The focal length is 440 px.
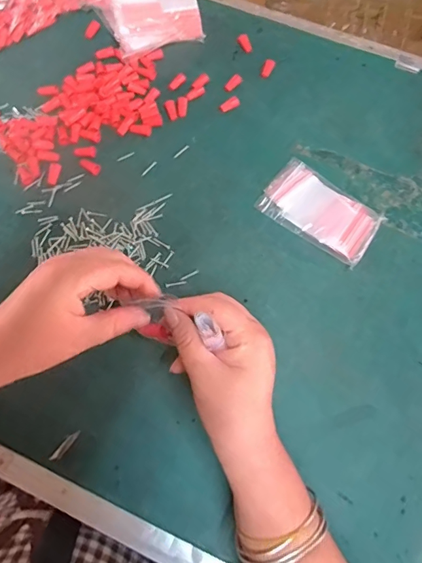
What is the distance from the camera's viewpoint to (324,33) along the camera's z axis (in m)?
0.541

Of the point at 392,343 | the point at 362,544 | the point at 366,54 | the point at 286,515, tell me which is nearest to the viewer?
the point at 286,515

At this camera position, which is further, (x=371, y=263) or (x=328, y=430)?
(x=371, y=263)

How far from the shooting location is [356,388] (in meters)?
0.403

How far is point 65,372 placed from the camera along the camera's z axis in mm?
409

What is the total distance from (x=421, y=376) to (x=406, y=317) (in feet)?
0.175

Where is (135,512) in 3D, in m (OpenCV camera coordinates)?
(-0.060, 0.180, 0.381)

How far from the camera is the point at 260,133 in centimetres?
48.4

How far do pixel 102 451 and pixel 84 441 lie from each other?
0.018m

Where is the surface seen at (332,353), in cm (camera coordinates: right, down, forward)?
(11.2, 6.3, 41.5)

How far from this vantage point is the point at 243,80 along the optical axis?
507mm

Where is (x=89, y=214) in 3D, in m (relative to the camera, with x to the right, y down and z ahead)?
(-0.126, -0.071, 0.450)

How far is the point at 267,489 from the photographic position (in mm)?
316

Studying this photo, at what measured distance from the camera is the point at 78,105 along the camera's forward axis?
0.482 m

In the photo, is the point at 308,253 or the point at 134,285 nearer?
the point at 134,285

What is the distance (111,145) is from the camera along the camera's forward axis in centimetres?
47.8

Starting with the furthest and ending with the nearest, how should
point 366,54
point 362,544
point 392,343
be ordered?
point 366,54 → point 392,343 → point 362,544

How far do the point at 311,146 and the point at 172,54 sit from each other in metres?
0.213

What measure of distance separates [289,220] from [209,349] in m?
0.183

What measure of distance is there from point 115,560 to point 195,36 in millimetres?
552

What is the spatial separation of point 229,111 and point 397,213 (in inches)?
8.66

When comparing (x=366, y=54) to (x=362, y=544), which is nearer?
(x=362, y=544)

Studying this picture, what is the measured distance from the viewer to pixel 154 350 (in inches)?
16.18
